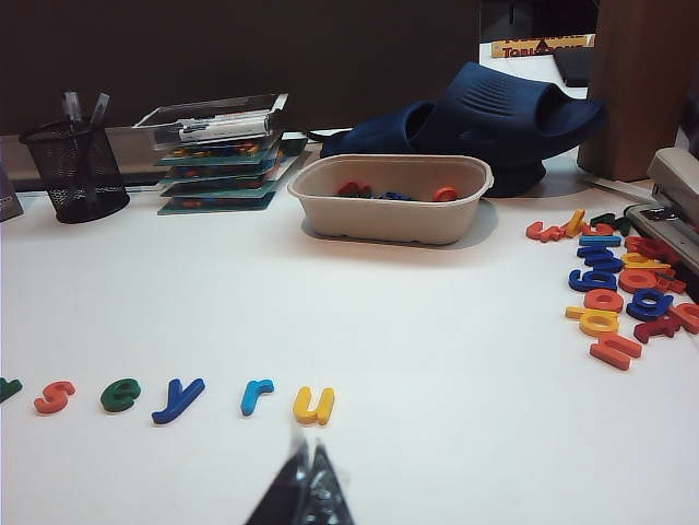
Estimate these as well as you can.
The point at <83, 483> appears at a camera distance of 11 in.
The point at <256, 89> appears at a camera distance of 28 in.
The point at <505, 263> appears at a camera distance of 16 in.
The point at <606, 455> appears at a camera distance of 10 in.
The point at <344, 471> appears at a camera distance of 10 in.
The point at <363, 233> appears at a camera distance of 18 in.
